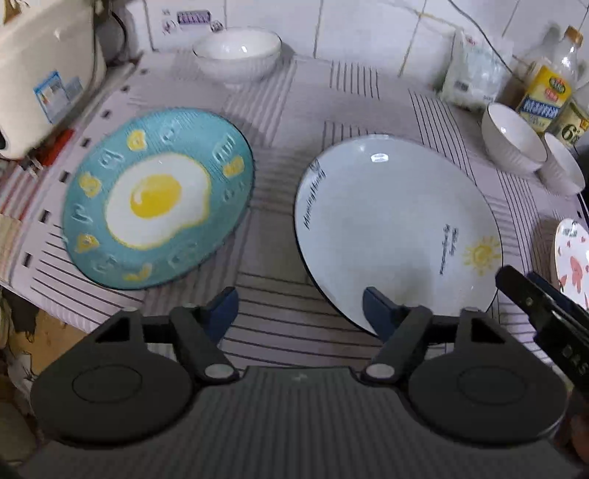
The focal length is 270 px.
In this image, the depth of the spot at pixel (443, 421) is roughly 4 centimetres.
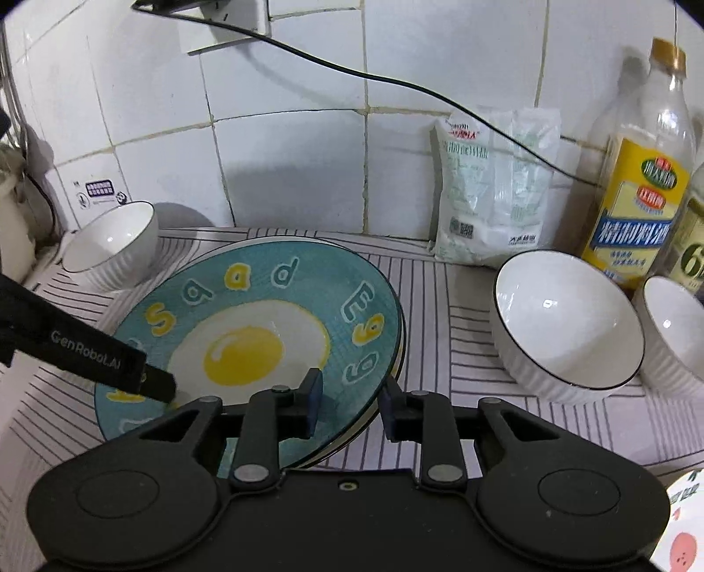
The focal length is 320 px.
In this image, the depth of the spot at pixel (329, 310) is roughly 20 centimetres.
